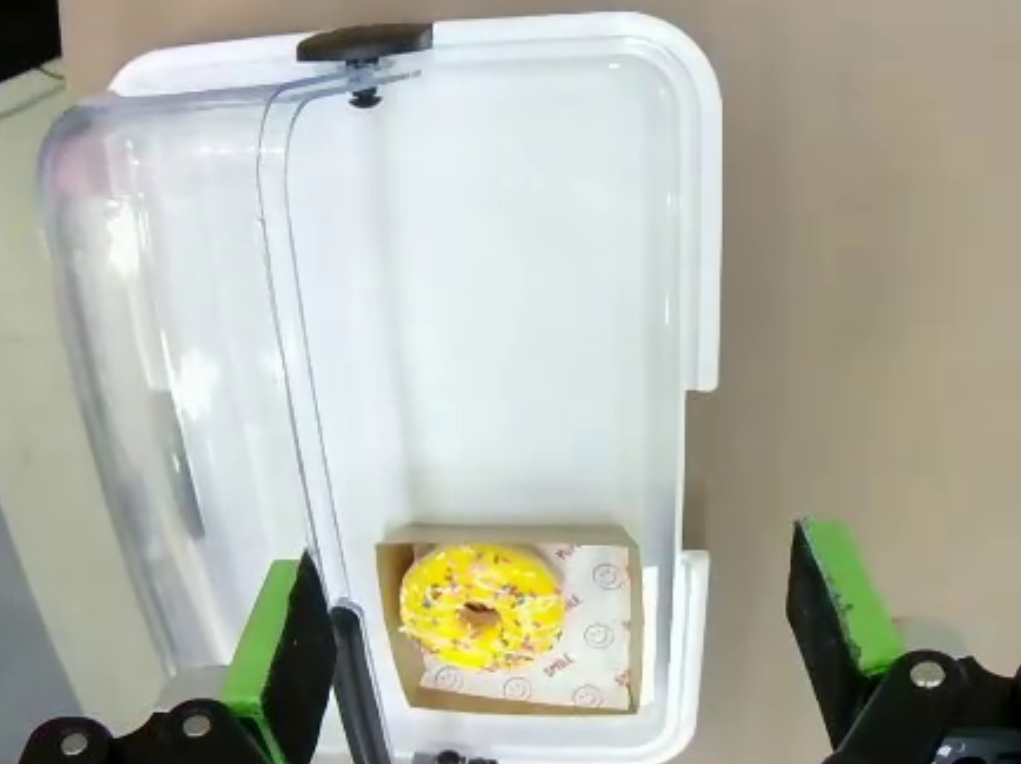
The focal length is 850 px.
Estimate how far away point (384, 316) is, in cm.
43.3
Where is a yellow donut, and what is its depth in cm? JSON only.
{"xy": [483, 605], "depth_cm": 45.5}
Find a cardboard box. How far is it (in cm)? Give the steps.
Pixel: (396, 555)
Opposite edges: (386, 619), (640, 622)
Size in the image = sqrt((640 - 386)^2 + (622 - 619)^2) = 254 px
Physical size ≈ 14.8 cm
Depth = focal length * physical size / size in the image = 850 * 14.8 / 254 = 49.5 cm
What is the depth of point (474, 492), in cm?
46.1
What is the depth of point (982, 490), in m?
0.441
